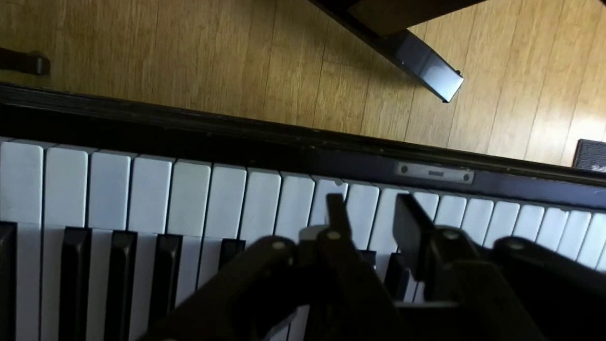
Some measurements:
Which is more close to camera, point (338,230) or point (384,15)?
point (338,230)
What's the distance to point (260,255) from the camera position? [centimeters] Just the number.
11.3
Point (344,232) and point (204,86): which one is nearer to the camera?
point (344,232)
